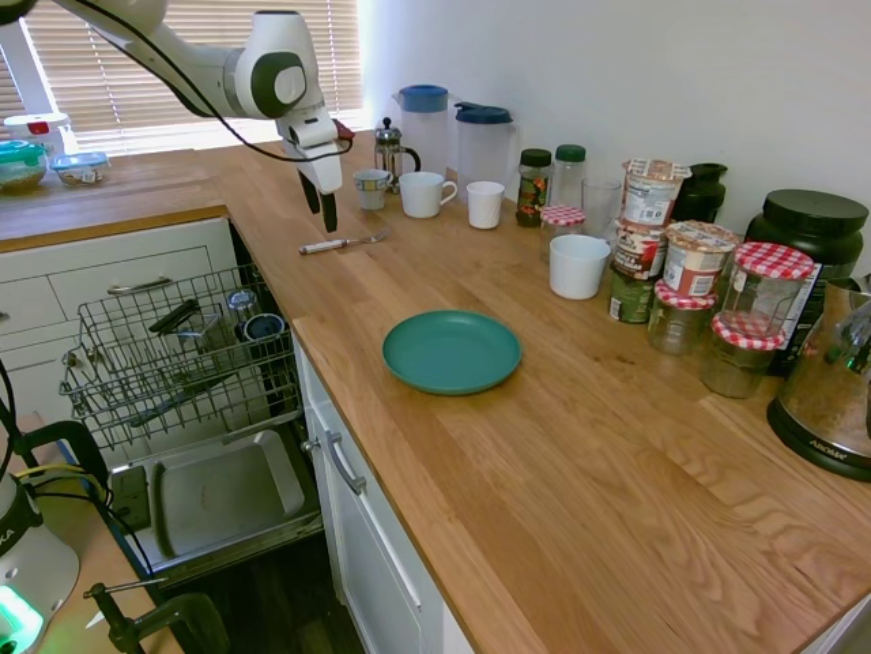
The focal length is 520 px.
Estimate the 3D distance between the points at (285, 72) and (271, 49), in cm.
3.6
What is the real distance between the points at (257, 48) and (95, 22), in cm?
22.7
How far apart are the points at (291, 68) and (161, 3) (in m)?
0.219
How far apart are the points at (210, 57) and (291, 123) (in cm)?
14.0
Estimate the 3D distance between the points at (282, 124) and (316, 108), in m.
0.061
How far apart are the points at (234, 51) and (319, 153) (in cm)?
17.7
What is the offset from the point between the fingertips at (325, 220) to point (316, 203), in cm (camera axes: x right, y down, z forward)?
-2.2, -3.5, 1.6
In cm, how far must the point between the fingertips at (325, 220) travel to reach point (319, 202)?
4.5
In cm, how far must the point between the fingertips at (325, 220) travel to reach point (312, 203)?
4.6
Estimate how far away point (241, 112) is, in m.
0.756
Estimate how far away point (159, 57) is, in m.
0.689
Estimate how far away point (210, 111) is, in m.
0.775
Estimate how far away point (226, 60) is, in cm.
72.7
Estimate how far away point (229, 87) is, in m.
0.729
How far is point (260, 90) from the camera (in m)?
0.721
